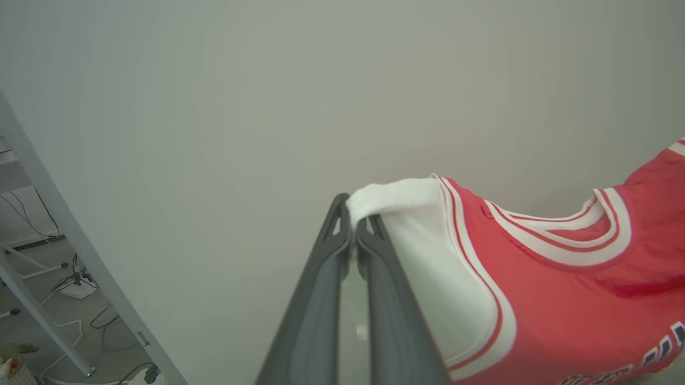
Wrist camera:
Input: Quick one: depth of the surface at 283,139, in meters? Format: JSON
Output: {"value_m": 0.340}
